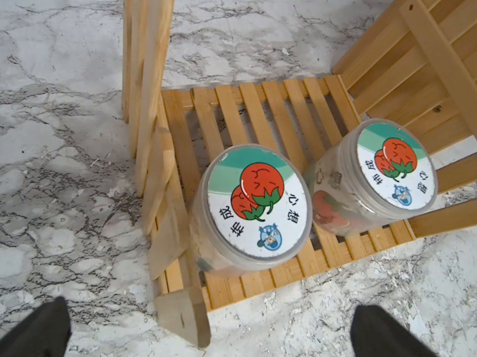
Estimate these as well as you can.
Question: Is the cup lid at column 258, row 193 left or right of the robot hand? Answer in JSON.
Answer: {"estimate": "right"}

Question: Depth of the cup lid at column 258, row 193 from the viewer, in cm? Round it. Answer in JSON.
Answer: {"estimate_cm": 22}

